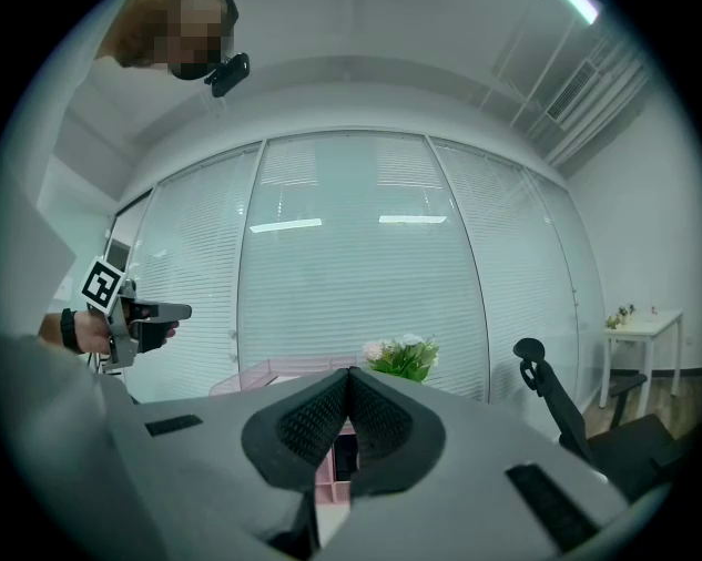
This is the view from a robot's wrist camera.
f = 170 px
### What's the z-distance of the point at (294, 155) from the camera in centimeters? Format: JSON
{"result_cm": 83.8}

### Give a pixel on the organizer, and its distance along the optical axis in centimeters. Format: JSON
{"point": [262, 377], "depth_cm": 46.5}

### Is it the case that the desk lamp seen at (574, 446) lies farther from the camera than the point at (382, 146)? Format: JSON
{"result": null}

### Tell me how far into the scene the point at (244, 369) sits, measured from the camera. (Unit: centimeters) Format: JSON
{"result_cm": 56.4}

